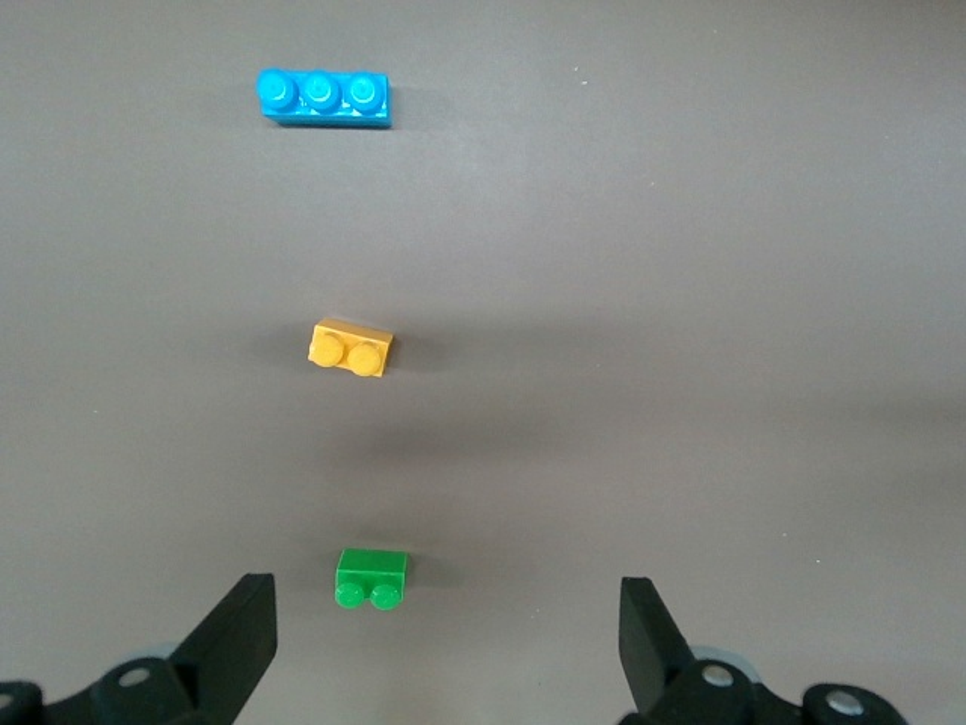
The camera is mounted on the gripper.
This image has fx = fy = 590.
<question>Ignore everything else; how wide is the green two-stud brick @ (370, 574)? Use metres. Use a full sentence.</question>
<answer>The width across the green two-stud brick @ (370, 574) works out to 0.062 m.</answer>
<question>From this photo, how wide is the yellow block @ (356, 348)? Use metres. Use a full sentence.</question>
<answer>A gripper closing on the yellow block @ (356, 348) needs an opening of about 0.038 m.</answer>
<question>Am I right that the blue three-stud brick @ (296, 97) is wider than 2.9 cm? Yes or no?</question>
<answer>yes</answer>
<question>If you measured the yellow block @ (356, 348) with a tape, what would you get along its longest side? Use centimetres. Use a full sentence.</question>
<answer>Taking its longest dimension, the yellow block @ (356, 348) measures about 6.0 cm.</answer>
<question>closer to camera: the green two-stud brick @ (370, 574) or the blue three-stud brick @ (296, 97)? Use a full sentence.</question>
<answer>When the green two-stud brick @ (370, 574) and the blue three-stud brick @ (296, 97) are compared by distance to the camera, the closer is the blue three-stud brick.</answer>
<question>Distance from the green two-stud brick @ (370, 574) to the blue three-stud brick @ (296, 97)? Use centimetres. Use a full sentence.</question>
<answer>Taking depth into account, the blue three-stud brick @ (296, 97) and the green two-stud brick @ (370, 574) are 40.8 cm apart.</answer>
